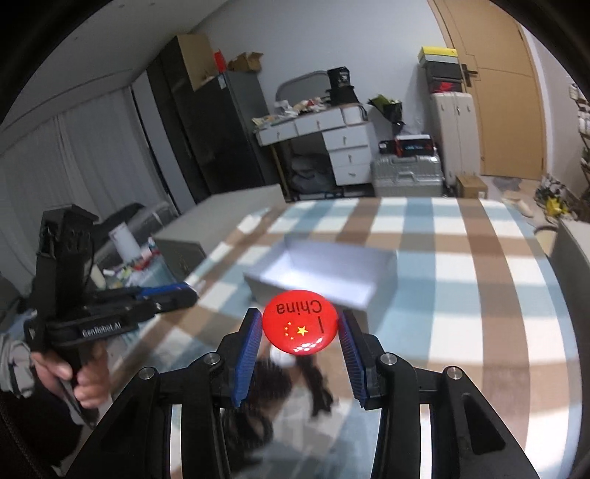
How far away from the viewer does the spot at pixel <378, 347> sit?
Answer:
Approx. 0.09 m.
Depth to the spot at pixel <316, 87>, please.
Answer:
Approx. 1.64 m.
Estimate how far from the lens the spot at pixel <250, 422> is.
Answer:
Approx. 0.19 m.
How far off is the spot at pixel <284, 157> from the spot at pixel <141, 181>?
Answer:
Approx. 2.20 m.
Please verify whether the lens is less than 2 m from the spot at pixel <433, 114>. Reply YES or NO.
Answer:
YES.
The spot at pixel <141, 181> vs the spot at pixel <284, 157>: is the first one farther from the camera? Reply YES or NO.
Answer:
YES.
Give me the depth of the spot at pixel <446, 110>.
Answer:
Approx. 1.01 m.
